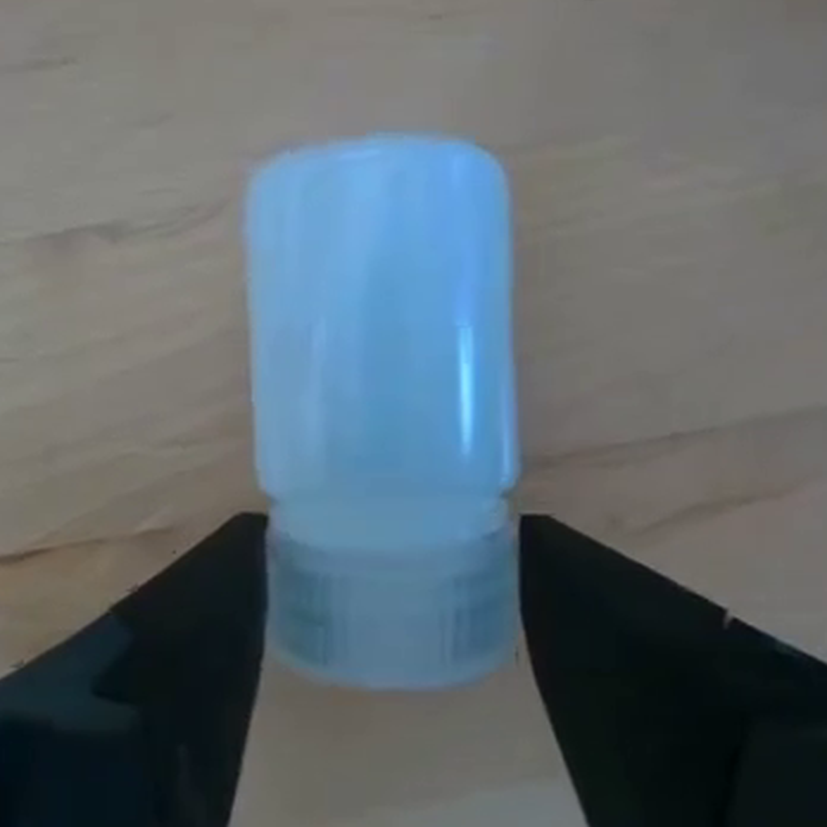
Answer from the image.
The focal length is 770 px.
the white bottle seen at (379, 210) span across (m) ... 0.035
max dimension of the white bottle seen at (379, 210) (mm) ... 69
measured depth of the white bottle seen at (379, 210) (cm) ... 9.4
